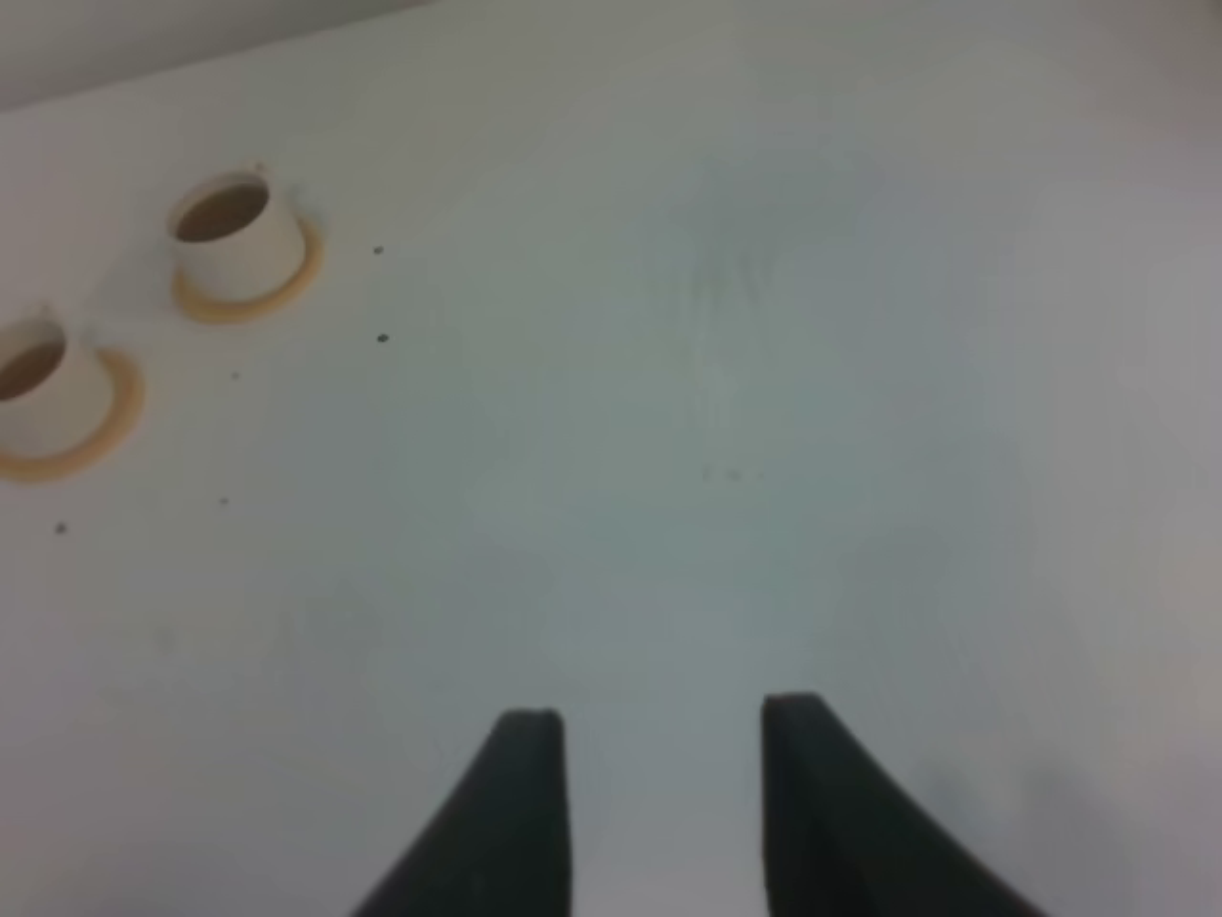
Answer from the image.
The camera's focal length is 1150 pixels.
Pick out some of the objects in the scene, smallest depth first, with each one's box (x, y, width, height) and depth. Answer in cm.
1. white cup: [0, 313, 115, 145], 39.4 cm
2. round wooden coaster: [0, 350, 145, 133], 42.2 cm
3. white cup: [166, 166, 140, 138], 43.4 cm
4. round wooden coaster: [172, 218, 153, 107], 45.5 cm

